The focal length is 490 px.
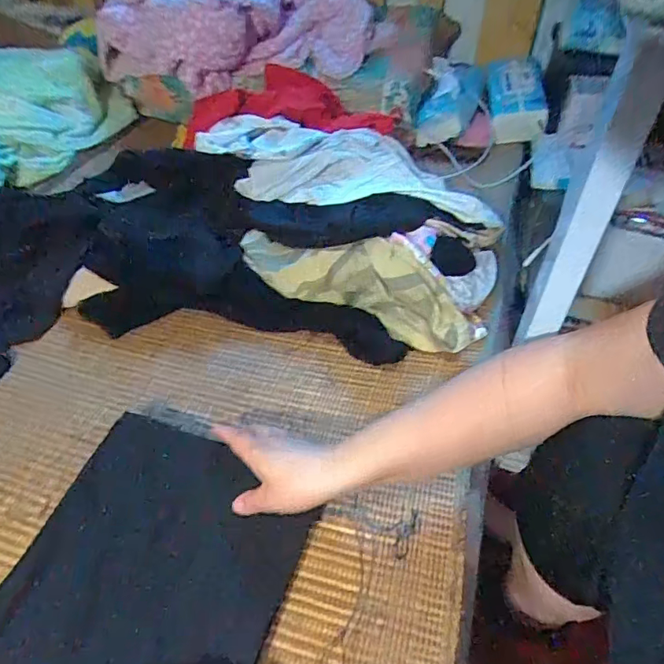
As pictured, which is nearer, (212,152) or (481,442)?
(481,442)

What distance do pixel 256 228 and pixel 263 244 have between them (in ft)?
0.12

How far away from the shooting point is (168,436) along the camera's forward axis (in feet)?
1.62

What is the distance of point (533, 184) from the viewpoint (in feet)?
2.48

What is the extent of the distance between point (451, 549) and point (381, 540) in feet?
0.20

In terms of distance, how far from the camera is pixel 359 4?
2.841ft

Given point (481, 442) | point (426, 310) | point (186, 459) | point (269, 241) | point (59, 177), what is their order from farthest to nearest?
point (59, 177)
point (269, 241)
point (426, 310)
point (186, 459)
point (481, 442)

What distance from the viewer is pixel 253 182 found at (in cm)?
67.9

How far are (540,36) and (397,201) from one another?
683 millimetres

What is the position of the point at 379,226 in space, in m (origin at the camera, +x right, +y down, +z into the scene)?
(0.065, -0.144, 0.670)

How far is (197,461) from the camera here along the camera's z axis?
483 millimetres

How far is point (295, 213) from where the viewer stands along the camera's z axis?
65.9 cm

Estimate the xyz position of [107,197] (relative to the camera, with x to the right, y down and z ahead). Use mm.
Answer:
(-346, -207, 754)

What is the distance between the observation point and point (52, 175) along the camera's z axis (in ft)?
2.77

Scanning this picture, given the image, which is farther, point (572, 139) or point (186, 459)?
point (572, 139)

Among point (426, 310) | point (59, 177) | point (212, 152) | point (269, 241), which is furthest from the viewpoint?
point (59, 177)

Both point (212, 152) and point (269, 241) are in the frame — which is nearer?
point (269, 241)

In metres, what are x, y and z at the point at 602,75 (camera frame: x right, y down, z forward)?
(0.425, -0.404, 0.769)

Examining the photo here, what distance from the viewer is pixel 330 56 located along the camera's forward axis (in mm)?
915

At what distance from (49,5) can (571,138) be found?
53.84 inches

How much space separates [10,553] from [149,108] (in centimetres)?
93.5

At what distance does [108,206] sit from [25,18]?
3.465ft

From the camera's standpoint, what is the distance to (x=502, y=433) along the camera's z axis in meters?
0.37
